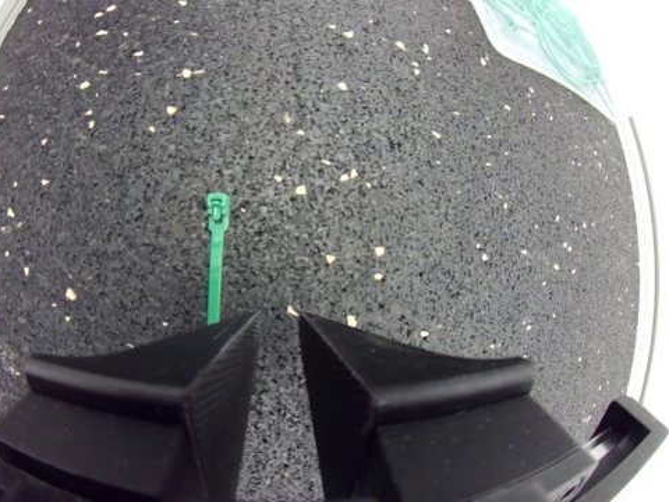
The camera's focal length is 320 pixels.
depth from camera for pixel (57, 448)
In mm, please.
About 23 mm.
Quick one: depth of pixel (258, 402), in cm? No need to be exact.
About 12 cm.
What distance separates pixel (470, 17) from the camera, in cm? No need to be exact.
About 18 cm.
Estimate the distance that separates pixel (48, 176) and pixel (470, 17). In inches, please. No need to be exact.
About 12 in.
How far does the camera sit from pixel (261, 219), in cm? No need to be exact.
About 13 cm.
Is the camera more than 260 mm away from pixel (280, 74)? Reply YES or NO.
NO.
